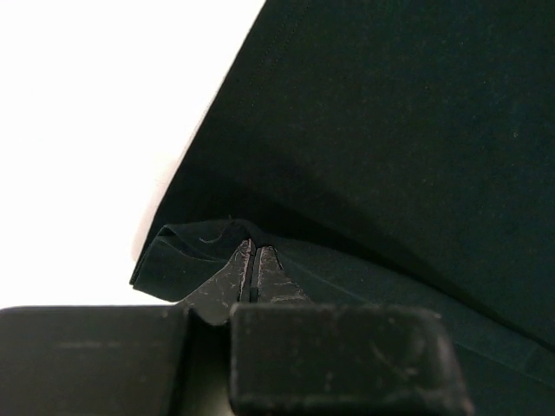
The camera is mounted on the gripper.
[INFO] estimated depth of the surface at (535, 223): 0.247 meters.
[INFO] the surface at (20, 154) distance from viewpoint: 0.193 meters.
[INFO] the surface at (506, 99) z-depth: 0.215 meters.
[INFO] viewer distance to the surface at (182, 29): 0.181 meters.
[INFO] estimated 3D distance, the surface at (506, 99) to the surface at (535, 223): 0.097 meters.
